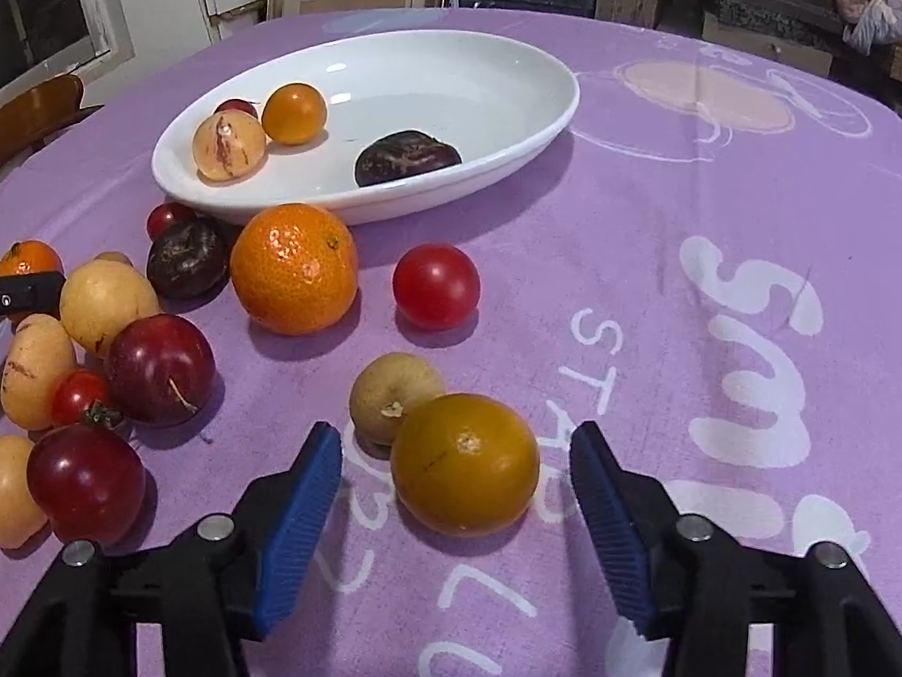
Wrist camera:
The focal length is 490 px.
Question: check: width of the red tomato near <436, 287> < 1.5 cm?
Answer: no

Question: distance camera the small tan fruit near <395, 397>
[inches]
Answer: I'd estimate 5.4 in.

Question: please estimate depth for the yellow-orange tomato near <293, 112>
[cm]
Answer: Somewhere near 25.6 cm.

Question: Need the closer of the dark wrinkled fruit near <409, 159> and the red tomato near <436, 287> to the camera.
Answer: The red tomato is closest.

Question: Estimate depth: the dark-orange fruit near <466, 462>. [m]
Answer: I'd say 0.110 m.

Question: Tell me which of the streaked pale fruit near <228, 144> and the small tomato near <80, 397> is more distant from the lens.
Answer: That would be the streaked pale fruit.

